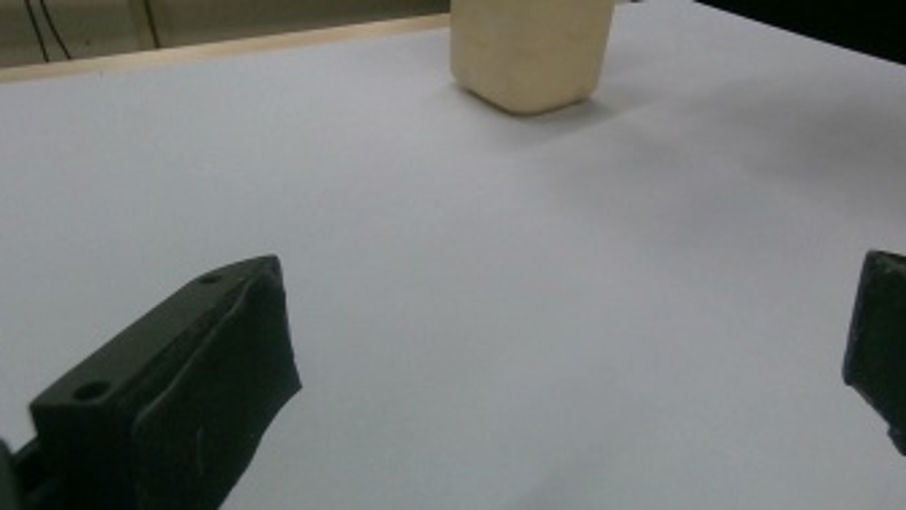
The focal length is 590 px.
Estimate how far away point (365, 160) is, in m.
0.30
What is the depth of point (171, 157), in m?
0.29
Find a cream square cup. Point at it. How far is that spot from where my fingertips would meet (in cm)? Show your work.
Where the fingertips would meet: at (560, 277), depth ≈ 11.4 cm
Cream square cup: at (540, 6), depth ≈ 32.1 cm
Forward = object depth - fingertip depth = 32.1 - 11.4 = 20.7 cm
Right of the fingertips ≈ 0.7 cm
Down from the fingertips ≈ -13.5 cm
Distance = √(forward² + right² + down²) = √(20.7² + 0.7² + (-13.5)²) = 24.7 cm
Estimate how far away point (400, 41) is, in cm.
45.8
